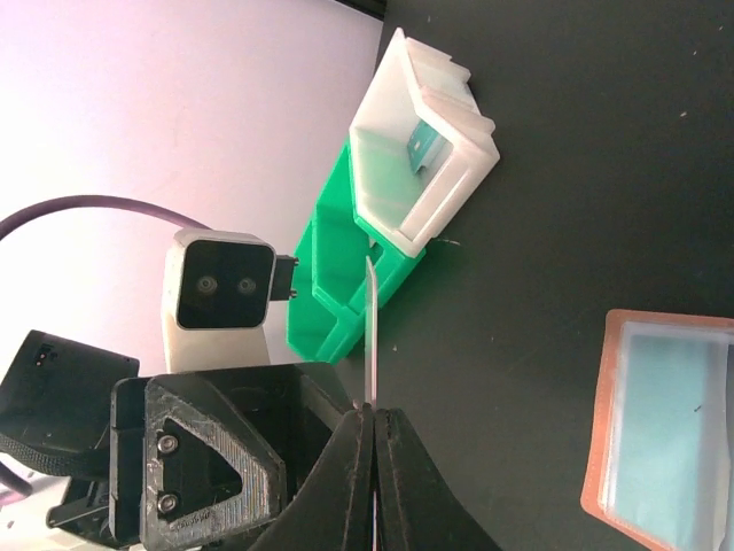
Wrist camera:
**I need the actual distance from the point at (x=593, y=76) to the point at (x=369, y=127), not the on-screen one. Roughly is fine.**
252 mm

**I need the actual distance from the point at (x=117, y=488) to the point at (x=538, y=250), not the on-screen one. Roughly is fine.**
269 mm

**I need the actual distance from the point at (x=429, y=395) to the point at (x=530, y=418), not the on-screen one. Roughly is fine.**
122 mm

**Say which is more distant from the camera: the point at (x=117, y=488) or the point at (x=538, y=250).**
the point at (x=538, y=250)

